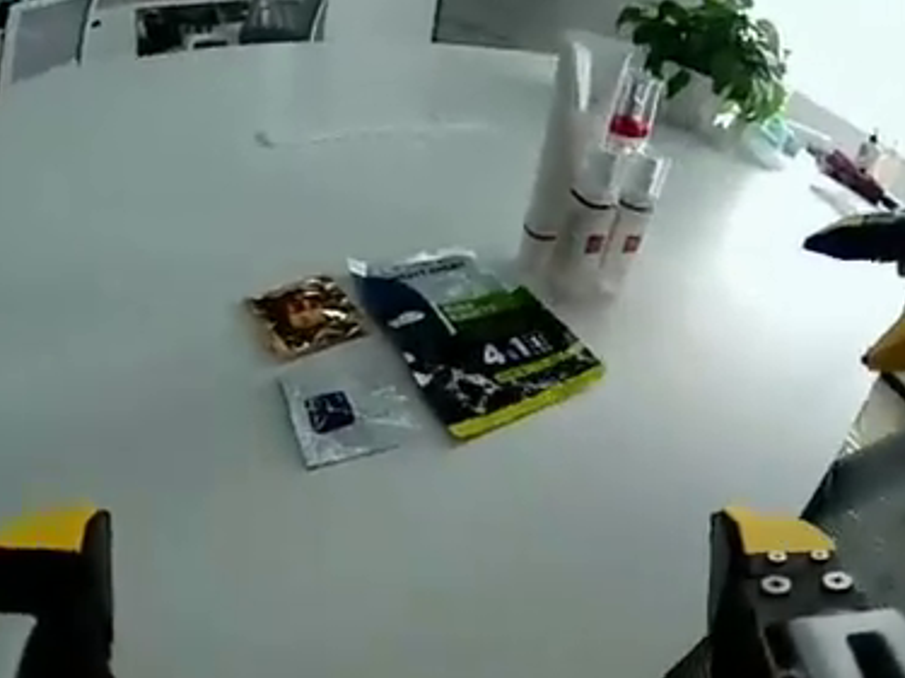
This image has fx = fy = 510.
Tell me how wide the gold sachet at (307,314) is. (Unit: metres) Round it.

0.06 metres

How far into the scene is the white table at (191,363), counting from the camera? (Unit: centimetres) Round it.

27 centimetres

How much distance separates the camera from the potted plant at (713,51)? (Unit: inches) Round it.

32 inches

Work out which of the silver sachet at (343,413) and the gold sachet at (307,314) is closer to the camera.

The silver sachet

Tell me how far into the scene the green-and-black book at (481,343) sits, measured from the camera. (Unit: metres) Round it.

0.32 metres

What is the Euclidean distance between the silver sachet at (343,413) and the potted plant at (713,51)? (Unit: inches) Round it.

39 inches

